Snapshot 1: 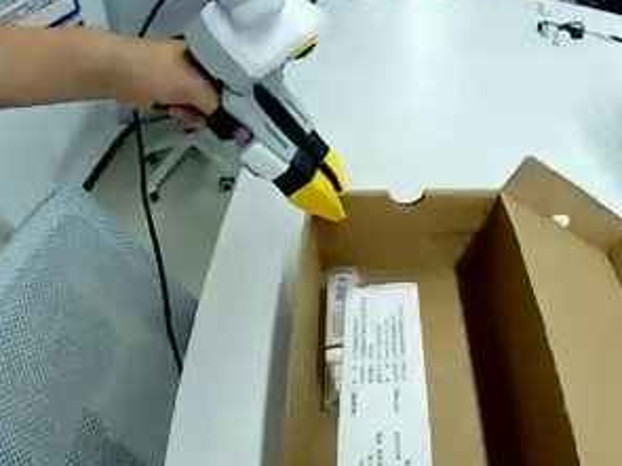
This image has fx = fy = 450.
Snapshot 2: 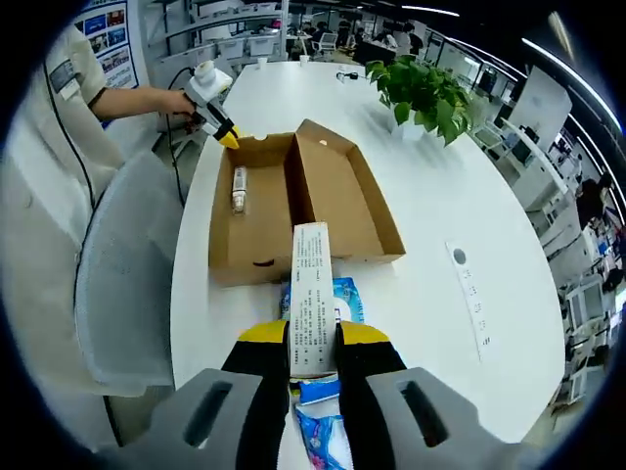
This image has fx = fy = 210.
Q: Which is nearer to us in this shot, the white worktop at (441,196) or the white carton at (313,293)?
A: The white carton.
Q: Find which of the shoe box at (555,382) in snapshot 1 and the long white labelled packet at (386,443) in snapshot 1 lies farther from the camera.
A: The shoe box.
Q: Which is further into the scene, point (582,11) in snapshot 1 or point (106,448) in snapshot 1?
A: Point (582,11) in snapshot 1.
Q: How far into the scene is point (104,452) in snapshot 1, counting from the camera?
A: 293 mm.
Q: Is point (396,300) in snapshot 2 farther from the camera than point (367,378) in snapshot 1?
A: Yes.
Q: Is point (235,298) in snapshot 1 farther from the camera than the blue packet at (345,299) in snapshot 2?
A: Yes.
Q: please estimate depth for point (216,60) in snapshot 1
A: 272 mm.
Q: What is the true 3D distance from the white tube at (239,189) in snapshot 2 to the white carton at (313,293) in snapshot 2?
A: 331 mm.
